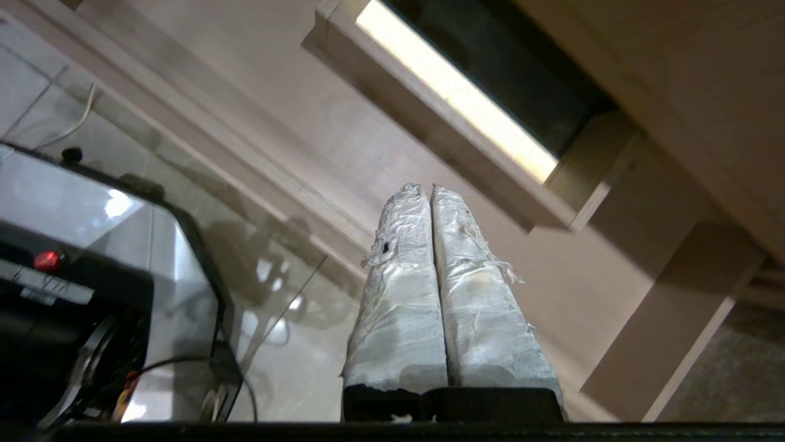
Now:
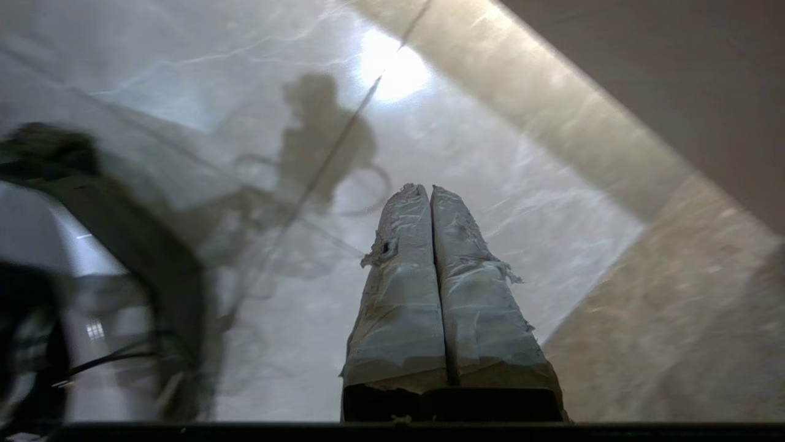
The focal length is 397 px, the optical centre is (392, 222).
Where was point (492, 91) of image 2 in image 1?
hidden
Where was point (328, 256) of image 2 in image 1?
[341, 308]
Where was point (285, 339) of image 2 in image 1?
[290, 388]
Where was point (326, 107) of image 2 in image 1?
hidden
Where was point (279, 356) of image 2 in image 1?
[282, 407]
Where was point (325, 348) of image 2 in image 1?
[326, 399]
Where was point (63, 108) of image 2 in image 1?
[150, 169]
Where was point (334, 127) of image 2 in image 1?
hidden
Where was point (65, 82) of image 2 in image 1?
[159, 151]
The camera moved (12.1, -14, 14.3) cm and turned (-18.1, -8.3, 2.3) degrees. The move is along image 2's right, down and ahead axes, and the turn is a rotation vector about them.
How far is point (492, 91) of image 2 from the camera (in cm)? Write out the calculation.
Same point in image 1: hidden, so can't triangulate
Estimated depth ≈ 58.4 cm
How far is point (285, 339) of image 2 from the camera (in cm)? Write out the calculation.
Same point in image 1: (290, 388)
Lens distortion: small
Corrected for the turn = (290, 388) rotated by (18.1, 8.3, -2.3) degrees = (359, 254)
Parallax in y = 254 − 339 = -85 px
Pixels from centre = 254 − 222 = 32 px
Depth = (focal length × move down − pixels from centre × move ahead) ÷ parallax = (397 × (-14) − 32 × 14.3) ÷ (-85) = (-5558 − 457.6) ÷ (-85) = -6015.6 ÷ (-85) = 70.8 cm
